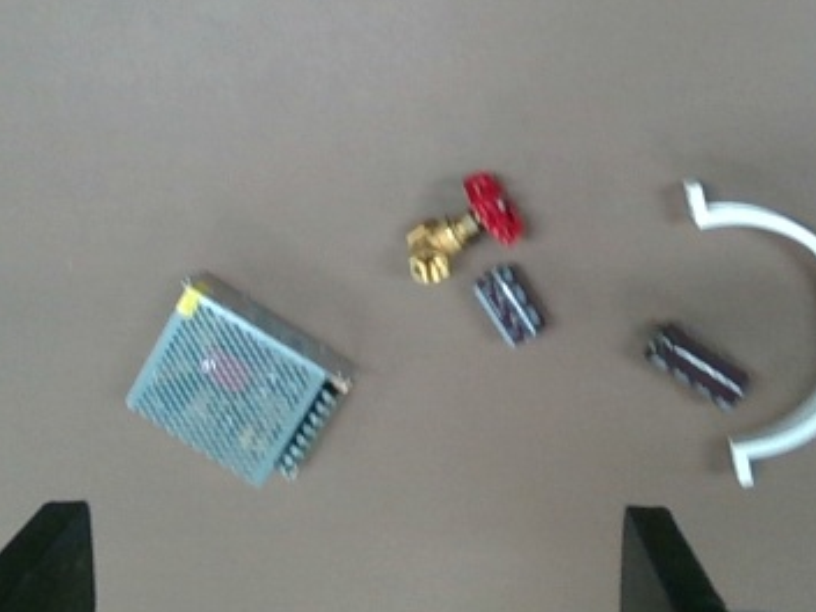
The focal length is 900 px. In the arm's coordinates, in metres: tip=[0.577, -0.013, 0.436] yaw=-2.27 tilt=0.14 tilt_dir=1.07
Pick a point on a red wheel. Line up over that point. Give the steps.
Red wheel: at (490, 205)
Spot straight below the gripper: (491, 230)
Error right in the image ≈ 0.002 m
Error up in the image ≈ 0.021 m
Image right, in the arm's axes = (cos(yaw), sin(yaw)) = (cos(-2.27), sin(-2.27)) = (-0.644, -0.765)
Image up, in the arm's axes = (-sin(yaw), cos(yaw)) = (0.765, -0.644)
Move = error right × image right + error up × image up = 0.002 × (-0.644, -0.765) + 0.021 × (0.765, -0.644) = (0.015, -0.015) m
Target = tip + move = (0.577, -0.013) + (0.015, -0.015) = (0.592, -0.028) m
Length of the move = √(0.015² + (-0.015)²) = 0.021 m
Already lined up (within 0.02 m)? 0.021 ≥ 0.02, so no
